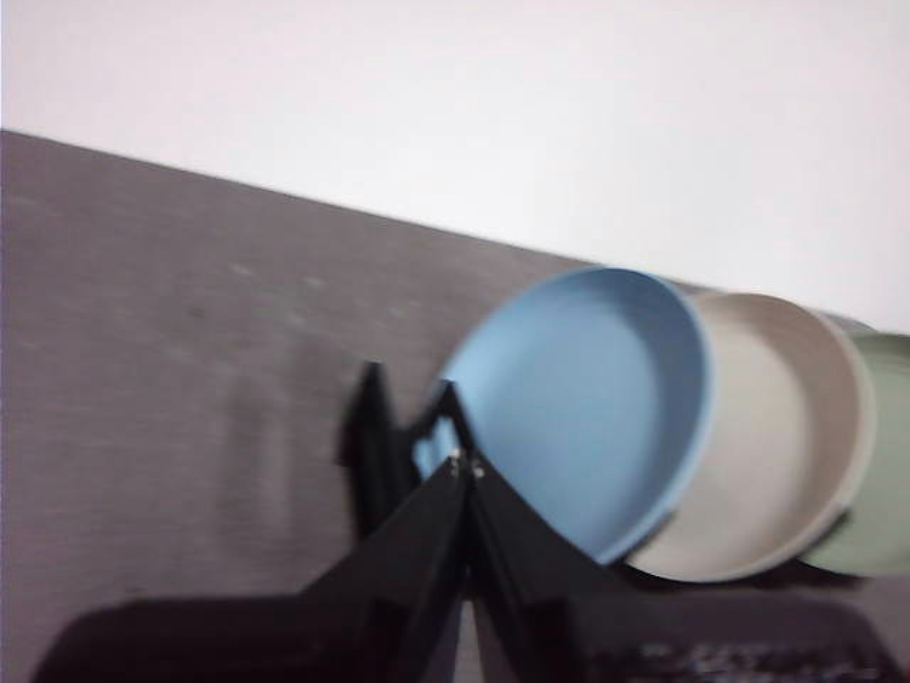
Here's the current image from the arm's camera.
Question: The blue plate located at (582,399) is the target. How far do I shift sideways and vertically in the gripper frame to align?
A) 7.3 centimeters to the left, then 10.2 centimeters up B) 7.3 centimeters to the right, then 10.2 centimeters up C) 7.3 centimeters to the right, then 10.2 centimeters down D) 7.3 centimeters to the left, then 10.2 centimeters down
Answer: C) 7.3 centimeters to the right, then 10.2 centimeters down

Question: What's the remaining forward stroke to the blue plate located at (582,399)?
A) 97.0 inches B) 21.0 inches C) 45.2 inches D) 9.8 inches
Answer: D) 9.8 inches

